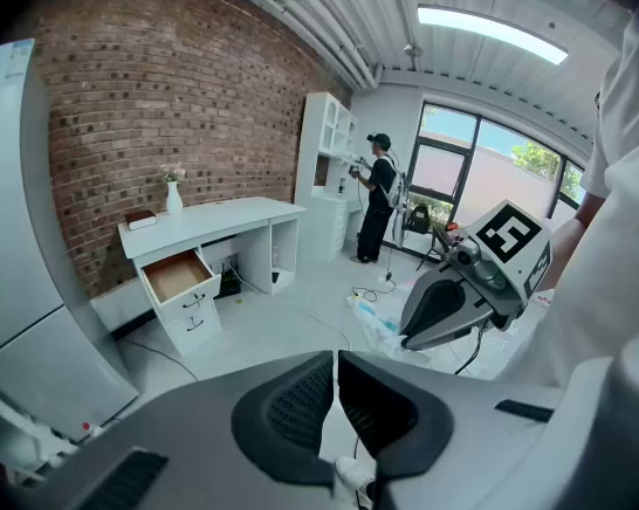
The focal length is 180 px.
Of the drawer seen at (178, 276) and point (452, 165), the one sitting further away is point (452, 165).
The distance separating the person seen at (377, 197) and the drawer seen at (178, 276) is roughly 2.1 m.
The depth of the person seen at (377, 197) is 2.1 m.
